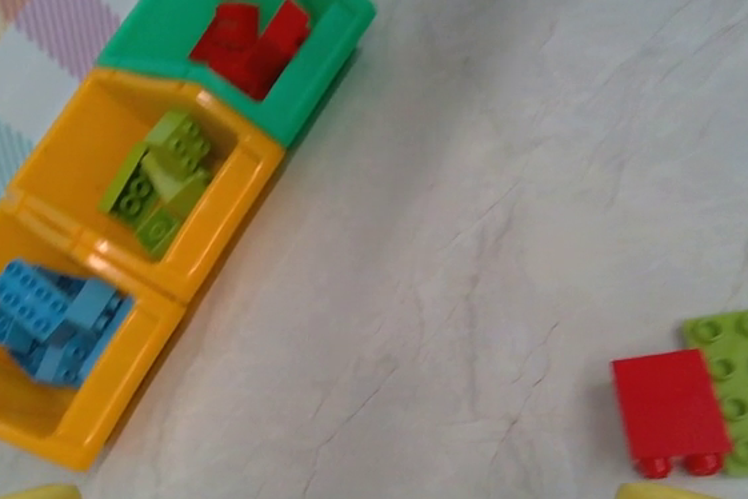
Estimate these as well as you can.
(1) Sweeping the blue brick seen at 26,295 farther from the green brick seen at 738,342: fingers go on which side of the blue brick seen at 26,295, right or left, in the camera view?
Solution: right
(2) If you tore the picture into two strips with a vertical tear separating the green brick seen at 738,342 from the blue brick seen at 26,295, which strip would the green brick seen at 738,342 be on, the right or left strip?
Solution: right
